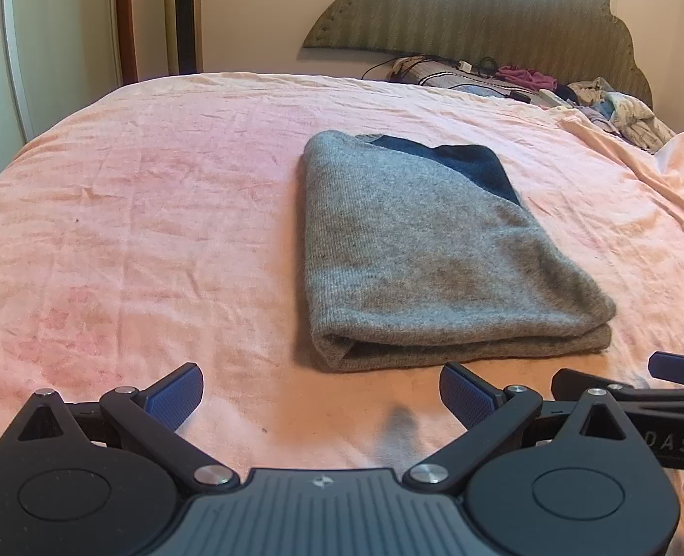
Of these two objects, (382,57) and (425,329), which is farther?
(382,57)

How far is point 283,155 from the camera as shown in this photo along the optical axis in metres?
0.371

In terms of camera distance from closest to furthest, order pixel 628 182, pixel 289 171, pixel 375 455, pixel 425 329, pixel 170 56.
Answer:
pixel 375 455 < pixel 425 329 < pixel 289 171 < pixel 628 182 < pixel 170 56

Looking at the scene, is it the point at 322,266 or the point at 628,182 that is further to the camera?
the point at 628,182

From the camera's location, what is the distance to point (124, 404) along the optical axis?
0.080 meters

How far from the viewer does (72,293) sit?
197 millimetres

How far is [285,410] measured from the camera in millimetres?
166

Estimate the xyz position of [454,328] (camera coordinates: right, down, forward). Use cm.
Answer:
(5.8, 2.6, 18.2)

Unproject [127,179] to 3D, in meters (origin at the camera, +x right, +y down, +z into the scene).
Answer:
(-0.211, -0.098, 0.310)

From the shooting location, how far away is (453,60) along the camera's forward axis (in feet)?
4.147

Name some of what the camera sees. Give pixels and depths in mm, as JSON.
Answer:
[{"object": "folded sweater", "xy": [416, 256], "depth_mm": 215}, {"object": "pink bedspread", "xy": [131, 227], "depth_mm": 256}]

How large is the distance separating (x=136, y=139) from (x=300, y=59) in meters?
1.127

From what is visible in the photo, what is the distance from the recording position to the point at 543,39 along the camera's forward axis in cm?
123.2

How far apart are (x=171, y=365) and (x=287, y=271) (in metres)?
0.096

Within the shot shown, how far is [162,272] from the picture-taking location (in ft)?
0.731

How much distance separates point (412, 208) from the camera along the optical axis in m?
0.240

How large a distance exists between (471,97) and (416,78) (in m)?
0.486

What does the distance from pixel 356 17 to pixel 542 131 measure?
98.9cm
